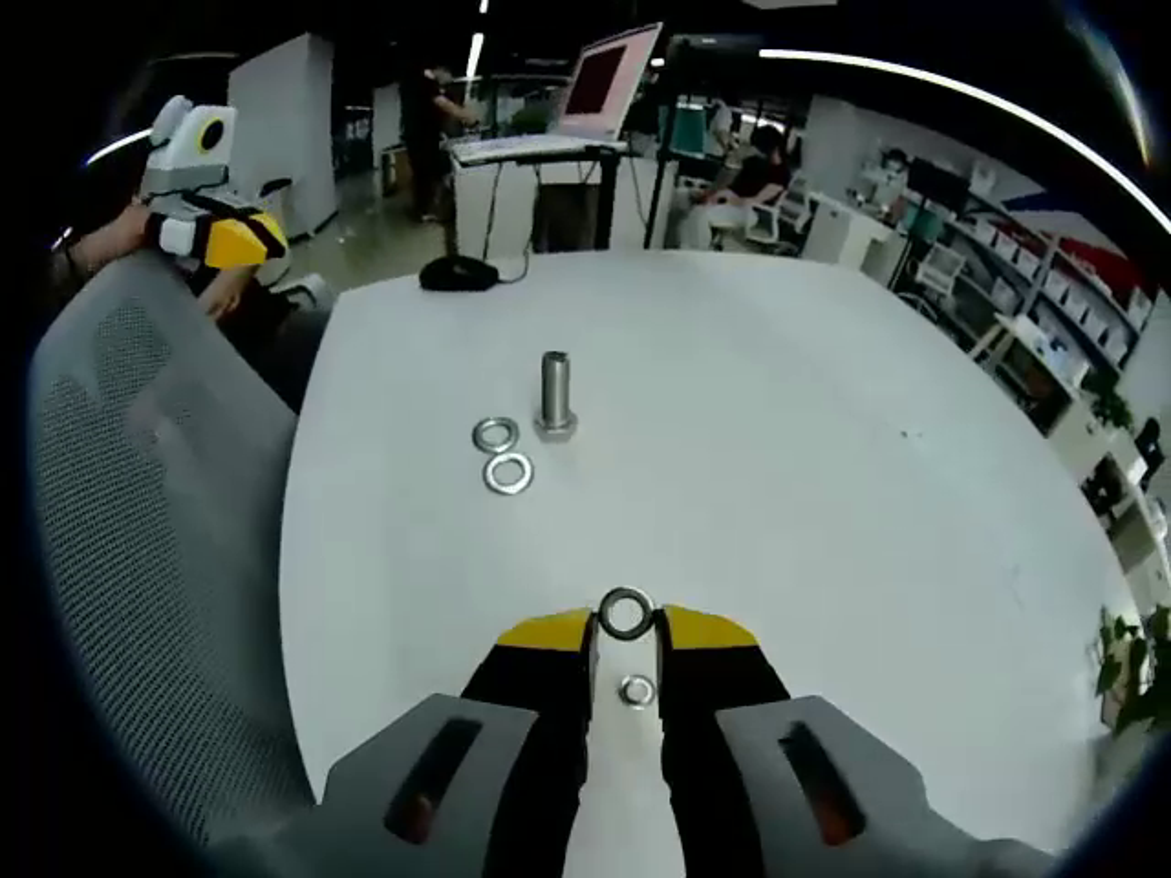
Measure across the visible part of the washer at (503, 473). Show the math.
Actual size ≈ 3.6 cm
Endpoints: (483, 473), (533, 473)
Size in pixels = 533 - 483 = 50 px
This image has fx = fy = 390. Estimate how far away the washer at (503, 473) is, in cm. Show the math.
Distance from the camera = focal length × actual size / size in pixels = 390 × 3.6 / 50 = 28.1 cm
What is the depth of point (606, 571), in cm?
22.3
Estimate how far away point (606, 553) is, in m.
0.232
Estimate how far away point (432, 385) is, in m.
0.318
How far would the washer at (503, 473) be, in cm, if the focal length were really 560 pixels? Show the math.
Distance from the camera = focal length × actual size / size in pixels = 560 × 3.6 / 50 = 40.3 cm
